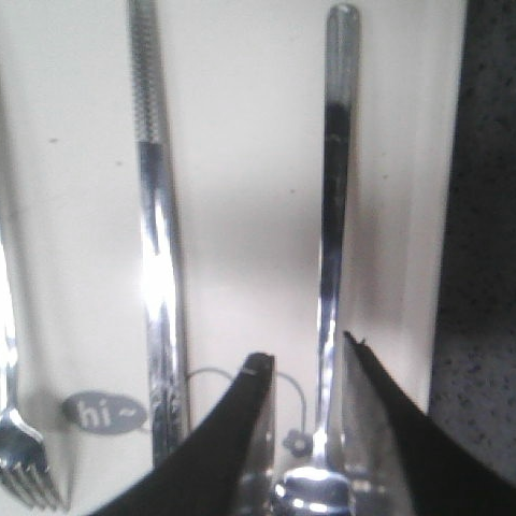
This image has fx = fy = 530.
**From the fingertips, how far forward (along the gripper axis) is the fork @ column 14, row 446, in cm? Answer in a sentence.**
The forward distance from the fingertips along the gripper's pointing direction to the fork @ column 14, row 446 is 4.8 cm.

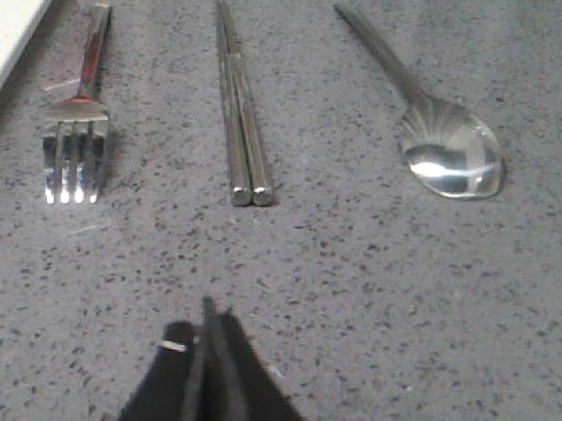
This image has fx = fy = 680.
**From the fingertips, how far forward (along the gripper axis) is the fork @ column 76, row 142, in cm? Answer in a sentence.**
The forward distance from the fingertips along the gripper's pointing direction to the fork @ column 76, row 142 is 13.9 cm.

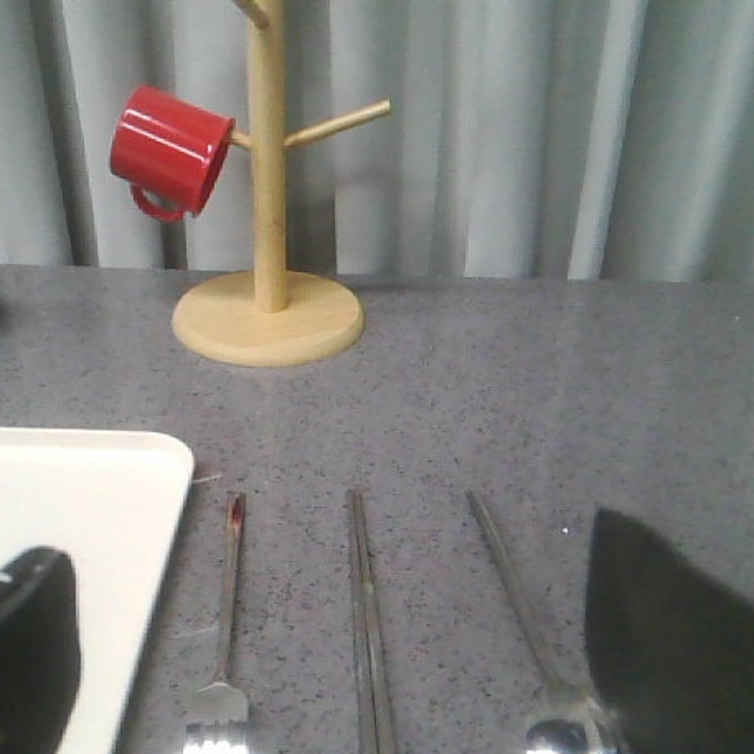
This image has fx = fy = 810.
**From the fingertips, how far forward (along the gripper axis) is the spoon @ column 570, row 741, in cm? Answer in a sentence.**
The forward distance from the fingertips along the gripper's pointing direction to the spoon @ column 570, row 741 is 15.7 cm.

